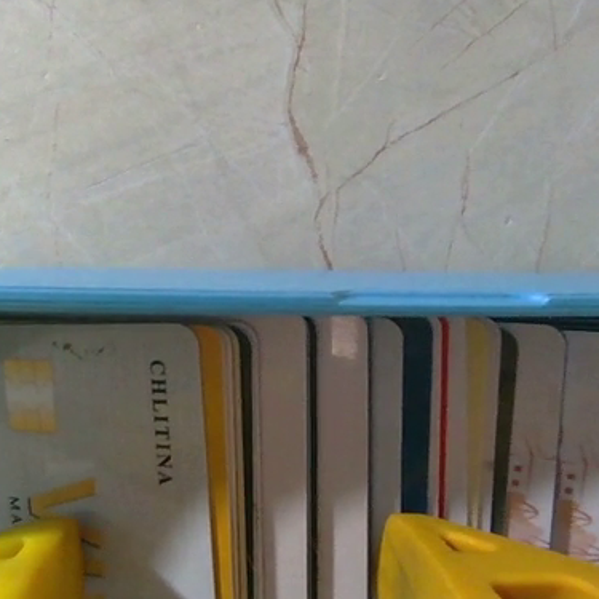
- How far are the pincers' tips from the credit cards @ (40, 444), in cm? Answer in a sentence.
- The Euclidean distance from the gripper fingertips to the credit cards @ (40, 444) is 3.3 cm.
